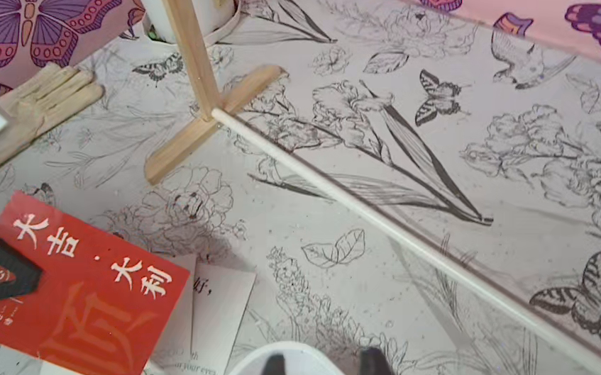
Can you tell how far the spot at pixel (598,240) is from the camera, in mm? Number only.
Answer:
461
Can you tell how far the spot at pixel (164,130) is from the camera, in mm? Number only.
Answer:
646
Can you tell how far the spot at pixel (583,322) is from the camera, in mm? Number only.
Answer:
423
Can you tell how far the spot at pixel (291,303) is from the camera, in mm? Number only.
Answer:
479
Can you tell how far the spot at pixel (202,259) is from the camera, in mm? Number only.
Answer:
523
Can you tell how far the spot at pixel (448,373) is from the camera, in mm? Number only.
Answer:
422
